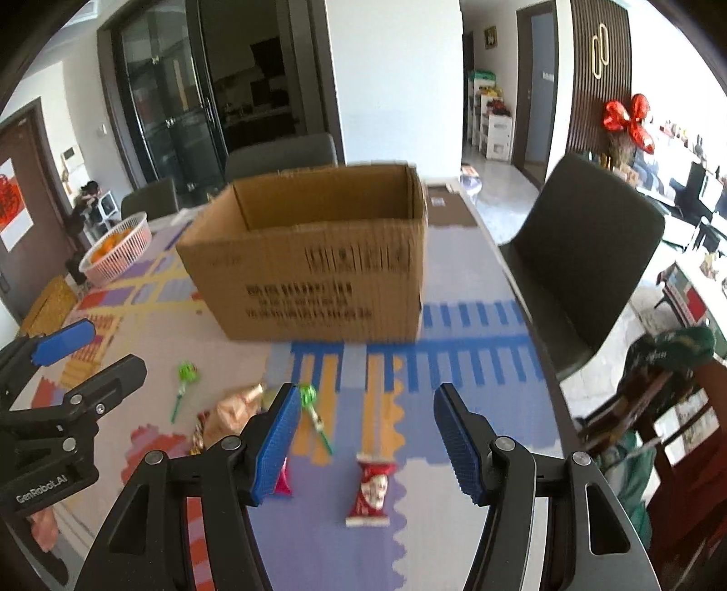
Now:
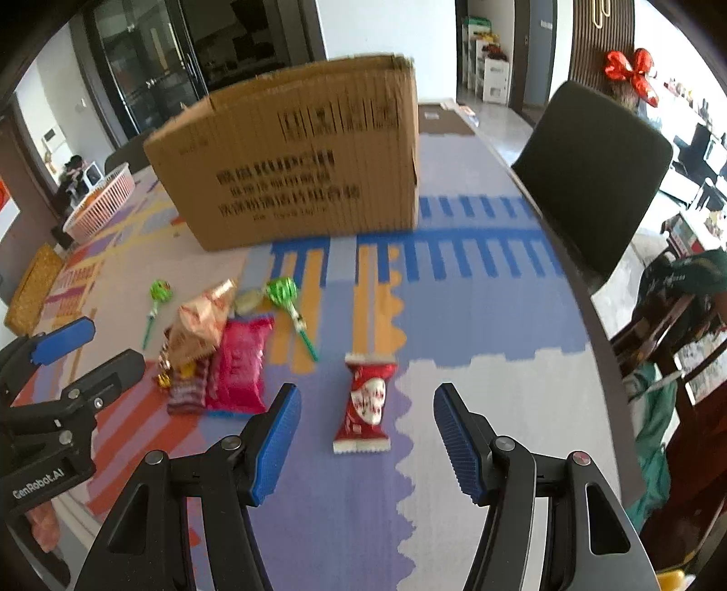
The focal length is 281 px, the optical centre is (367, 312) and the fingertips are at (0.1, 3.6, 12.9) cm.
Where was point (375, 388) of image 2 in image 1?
[380, 482]
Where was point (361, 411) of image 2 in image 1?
[368, 498]
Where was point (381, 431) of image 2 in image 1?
[383, 512]
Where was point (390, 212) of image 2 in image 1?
[398, 331]
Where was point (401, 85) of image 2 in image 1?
[415, 234]
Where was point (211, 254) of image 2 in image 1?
[234, 343]
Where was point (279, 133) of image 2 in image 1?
[305, 264]
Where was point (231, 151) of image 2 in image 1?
[260, 270]
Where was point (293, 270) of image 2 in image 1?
[311, 373]
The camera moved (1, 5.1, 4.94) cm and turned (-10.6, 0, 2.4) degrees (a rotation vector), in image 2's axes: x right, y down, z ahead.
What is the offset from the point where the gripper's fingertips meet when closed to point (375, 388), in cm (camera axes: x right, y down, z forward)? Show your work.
In image 1: (380, 482)
Lens distortion: too large to triangulate
Estimated depth ≈ 16.5 cm
Right of the camera = (x - centre x) × depth / focal length = (375 - 367) × 16.5 / 281 = 0.5 cm
Down from the camera = (y - centre y) × depth / focal length = (388 - 312) × 16.5 / 281 = 4.5 cm
From the fingertips = (right, down, depth) - fingertips = (0.5, 4.5, 16.5) - (0.1, 3.6, 12.9) = (0.4, 0.9, 3.6) cm
Is that point where the fingertips would close? no
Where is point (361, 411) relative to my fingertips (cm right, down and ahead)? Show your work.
In image 1: (368, 498)
Lens distortion: too large to triangulate
Estimated depth ≈ 16.0 cm
Right of the camera ≈ -0.4 cm
Down from the camera ≈ 5.9 cm
From the fingertips = (right, down, depth) - fingertips = (-0.4, 5.9, 16.0) - (0.1, 3.6, 12.9) = (-0.5, 2.3, 3.1) cm
Is that point where the fingertips would close? no
